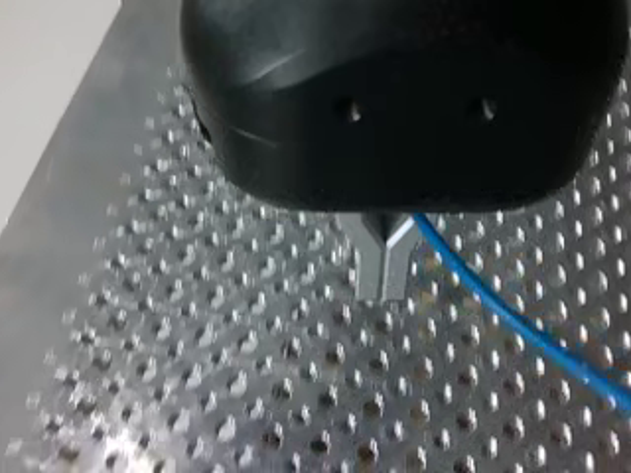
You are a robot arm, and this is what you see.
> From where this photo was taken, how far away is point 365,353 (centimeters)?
26.9
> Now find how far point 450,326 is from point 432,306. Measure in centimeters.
1.2
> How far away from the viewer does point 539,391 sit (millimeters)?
260
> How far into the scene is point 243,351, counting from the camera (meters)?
0.270
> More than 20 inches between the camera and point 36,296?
no
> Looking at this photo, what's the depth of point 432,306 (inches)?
11.1
